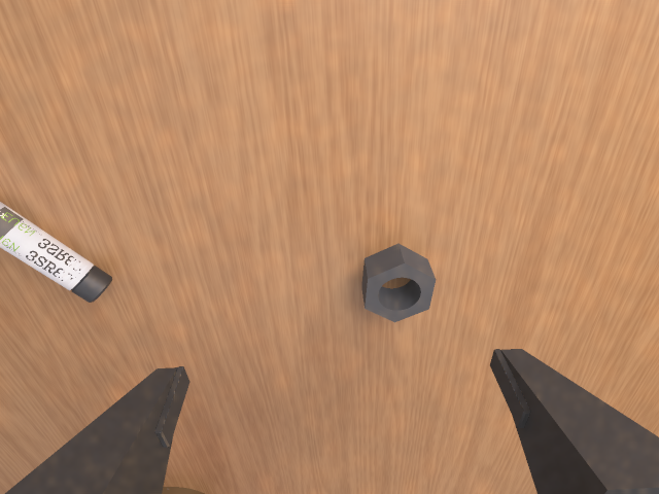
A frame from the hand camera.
Of the spot at pixel (555,230) and the spot at pixel (279,339), the one with the larger depth is the spot at pixel (279,339).
Between the spot at pixel (292,304) and the spot at pixel (357,212), the one that lies farther from the camera is the spot at pixel (292,304).
The camera sees the nut located at (403,295) at a depth of 20.1cm.
In camera coordinates, the spot at pixel (490,414) has a depth of 27.1cm.
The spot at pixel (103,250) appears at a camera distance of 19.1cm.
Seen from the camera, the spot at pixel (264,180) lies at a depth of 17.2cm.
As the crow flies, the spot at pixel (264,180) to the spot at pixel (279,339) is 9.9cm.
